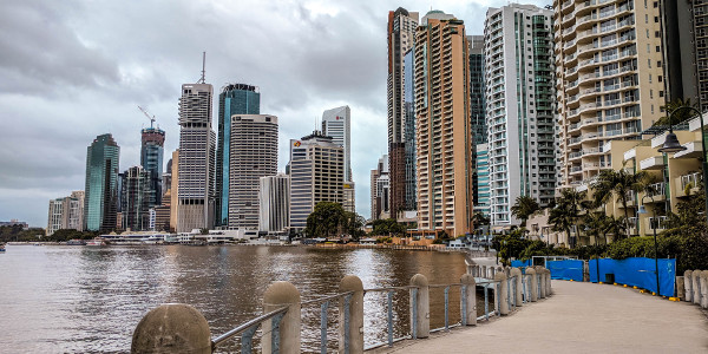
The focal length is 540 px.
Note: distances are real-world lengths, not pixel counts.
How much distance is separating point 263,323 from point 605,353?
738cm

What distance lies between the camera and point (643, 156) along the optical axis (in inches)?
2224

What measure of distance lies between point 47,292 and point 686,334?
52519mm

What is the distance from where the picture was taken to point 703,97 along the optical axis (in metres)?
73.4

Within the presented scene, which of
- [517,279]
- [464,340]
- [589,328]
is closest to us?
[464,340]

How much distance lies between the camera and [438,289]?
143 ft

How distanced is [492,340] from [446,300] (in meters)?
2.28

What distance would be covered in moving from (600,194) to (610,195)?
102 centimetres

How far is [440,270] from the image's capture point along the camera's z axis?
68938 mm

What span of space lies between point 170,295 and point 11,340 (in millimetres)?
17837

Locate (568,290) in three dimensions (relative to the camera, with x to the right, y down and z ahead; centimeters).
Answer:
(1141, 607, 2855)

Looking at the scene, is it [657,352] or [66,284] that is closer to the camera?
[657,352]

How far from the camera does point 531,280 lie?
74.2 feet

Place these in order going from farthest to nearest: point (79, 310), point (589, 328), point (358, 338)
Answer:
point (79, 310) > point (589, 328) > point (358, 338)

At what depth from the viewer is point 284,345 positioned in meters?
7.75

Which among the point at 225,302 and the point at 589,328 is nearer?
the point at 589,328

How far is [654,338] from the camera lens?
42.1 feet

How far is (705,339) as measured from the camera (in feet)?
41.4

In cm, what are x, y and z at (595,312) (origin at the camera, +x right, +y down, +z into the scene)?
(825, 462, 1831)

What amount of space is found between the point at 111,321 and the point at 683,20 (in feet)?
268

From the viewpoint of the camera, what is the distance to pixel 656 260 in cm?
2511

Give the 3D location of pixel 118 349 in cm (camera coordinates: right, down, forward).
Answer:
(-1053, 773, 2397)
